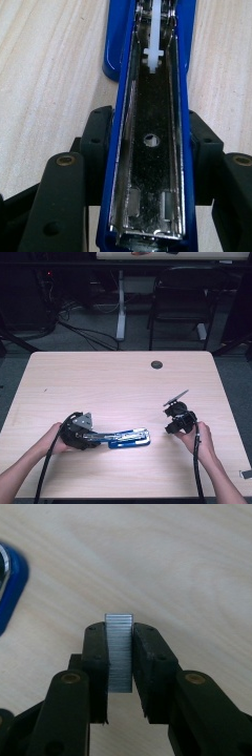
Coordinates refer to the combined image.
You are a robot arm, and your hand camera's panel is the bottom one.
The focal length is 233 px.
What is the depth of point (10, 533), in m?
0.137
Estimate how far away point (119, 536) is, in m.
0.134
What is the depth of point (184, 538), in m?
0.132
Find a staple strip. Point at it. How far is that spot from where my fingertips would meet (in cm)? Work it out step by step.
Where the fingertips would meet: at (117, 641), depth ~ 11.2 cm
Staple strip: at (119, 653), depth ~ 9.8 cm
Forward = object depth - fingertip depth = 9.8 - 11.2 = -1.4 cm
Right of the fingertips ~ 0.0 cm
Down from the fingertips ~ 0.4 cm
Distance = sqrt(forward**2 + right**2 + down**2) = sqrt((-1.4)**2 + 0.0**2 + 0.4**2) = 1.5 cm
